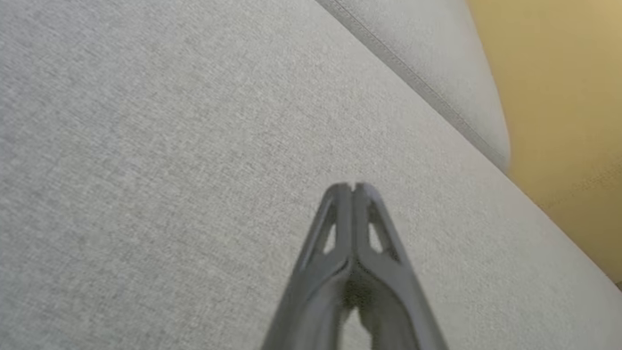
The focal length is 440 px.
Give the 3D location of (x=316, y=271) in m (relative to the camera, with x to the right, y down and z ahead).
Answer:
(0.001, 0.017, 0.078)

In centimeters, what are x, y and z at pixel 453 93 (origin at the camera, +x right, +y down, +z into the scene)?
(22.1, -12.8, 65.7)

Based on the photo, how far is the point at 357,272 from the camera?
0.08m

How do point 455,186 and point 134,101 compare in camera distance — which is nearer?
point 134,101

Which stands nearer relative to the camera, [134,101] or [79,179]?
[79,179]

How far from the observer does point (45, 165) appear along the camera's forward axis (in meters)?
0.16

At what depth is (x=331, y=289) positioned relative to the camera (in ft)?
0.24

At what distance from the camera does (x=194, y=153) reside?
207mm

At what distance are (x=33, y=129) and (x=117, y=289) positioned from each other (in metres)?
0.07

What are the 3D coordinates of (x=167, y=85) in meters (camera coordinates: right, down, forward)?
(-0.070, -0.044, 0.218)

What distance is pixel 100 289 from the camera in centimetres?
15.6

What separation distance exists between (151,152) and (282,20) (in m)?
0.18

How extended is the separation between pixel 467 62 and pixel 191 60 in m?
0.63

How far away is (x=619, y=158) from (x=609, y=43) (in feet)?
0.93

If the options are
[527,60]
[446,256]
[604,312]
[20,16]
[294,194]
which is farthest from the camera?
[527,60]

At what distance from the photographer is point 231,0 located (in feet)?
0.98

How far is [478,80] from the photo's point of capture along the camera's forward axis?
29.69 inches

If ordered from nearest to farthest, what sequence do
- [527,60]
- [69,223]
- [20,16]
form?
[69,223] → [20,16] → [527,60]

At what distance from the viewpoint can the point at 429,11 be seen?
0.73 meters

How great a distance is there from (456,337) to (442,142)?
0.21 meters

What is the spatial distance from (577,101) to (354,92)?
2.042ft

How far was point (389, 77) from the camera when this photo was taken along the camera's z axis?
1.401 ft

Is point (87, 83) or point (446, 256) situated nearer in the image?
point (87, 83)
